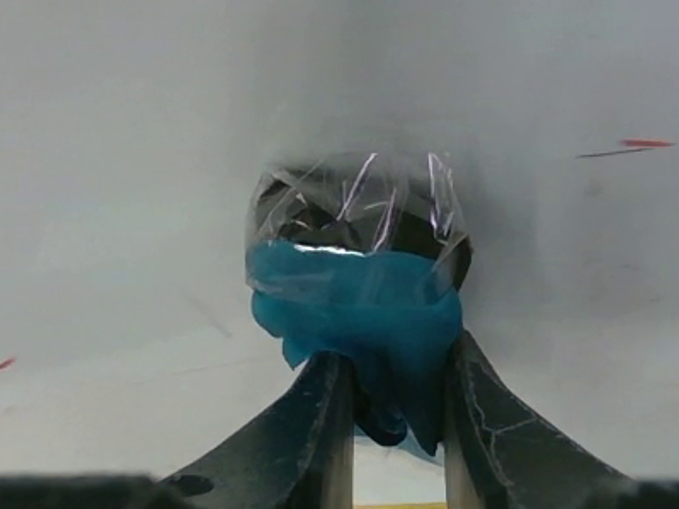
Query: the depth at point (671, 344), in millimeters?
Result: Approximately 181 millimeters.
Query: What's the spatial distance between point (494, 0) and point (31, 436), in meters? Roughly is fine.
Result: About 0.19 meters apart.
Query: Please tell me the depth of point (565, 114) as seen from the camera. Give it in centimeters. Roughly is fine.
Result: Depth: 14 centimeters.
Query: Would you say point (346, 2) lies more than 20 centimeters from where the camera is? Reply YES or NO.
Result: NO
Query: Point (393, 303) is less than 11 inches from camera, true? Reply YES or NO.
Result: YES
